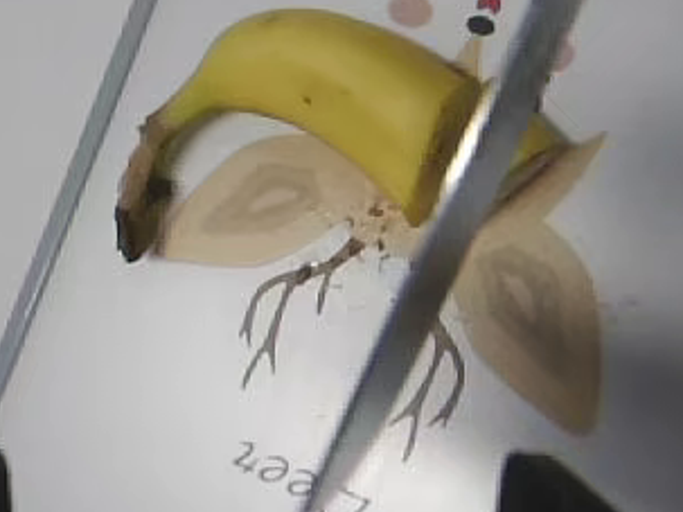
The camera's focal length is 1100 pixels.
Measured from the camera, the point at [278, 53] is 31.6 centimeters away.
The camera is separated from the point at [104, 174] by 35.5 centimeters.
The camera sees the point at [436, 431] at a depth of 32.8 centimeters.
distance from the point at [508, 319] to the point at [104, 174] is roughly 13.6 centimeters
